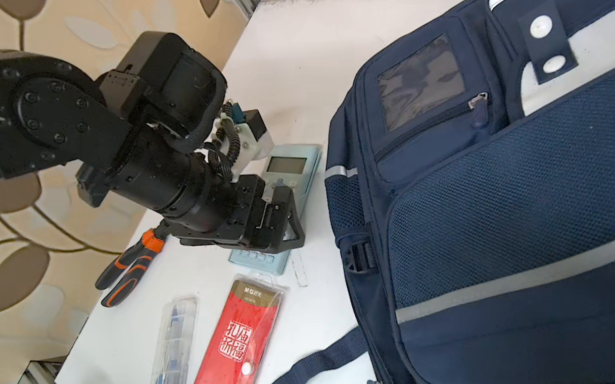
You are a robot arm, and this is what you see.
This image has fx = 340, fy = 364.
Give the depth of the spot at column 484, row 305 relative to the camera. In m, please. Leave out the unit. 0.190
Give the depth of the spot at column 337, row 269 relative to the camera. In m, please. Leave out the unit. 0.369
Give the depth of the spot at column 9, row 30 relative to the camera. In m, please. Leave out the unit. 0.495
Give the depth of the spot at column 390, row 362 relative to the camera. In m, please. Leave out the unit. 0.260
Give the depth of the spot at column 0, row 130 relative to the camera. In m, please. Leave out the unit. 0.209
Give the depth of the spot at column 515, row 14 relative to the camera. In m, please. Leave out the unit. 0.289
